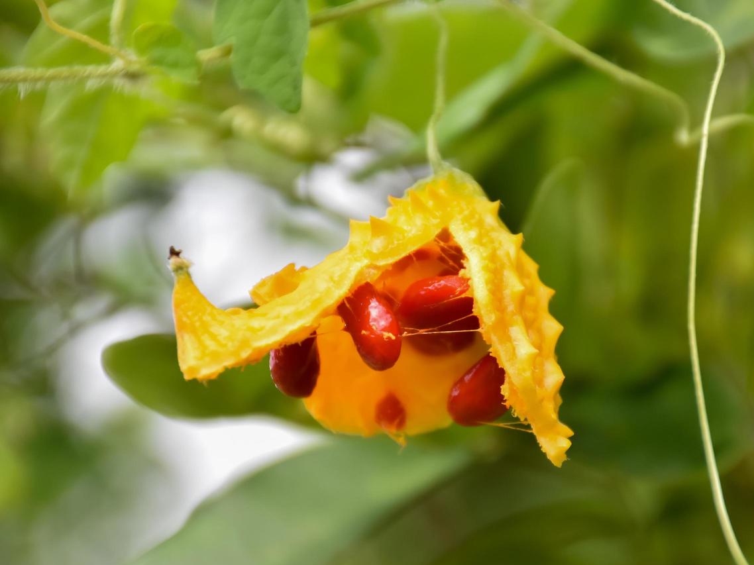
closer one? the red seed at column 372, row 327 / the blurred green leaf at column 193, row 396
the red seed
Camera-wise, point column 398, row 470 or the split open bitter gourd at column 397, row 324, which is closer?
the split open bitter gourd at column 397, row 324
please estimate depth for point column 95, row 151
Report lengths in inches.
11.8 inches
